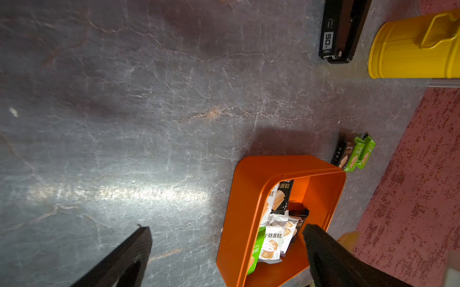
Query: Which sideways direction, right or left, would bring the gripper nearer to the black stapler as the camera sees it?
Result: right
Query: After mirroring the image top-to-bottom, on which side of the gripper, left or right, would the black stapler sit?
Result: right
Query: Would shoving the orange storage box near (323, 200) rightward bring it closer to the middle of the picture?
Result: no
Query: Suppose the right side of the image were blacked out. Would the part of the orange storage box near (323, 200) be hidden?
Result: yes
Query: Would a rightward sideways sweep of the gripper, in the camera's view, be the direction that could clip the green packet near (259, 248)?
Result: yes
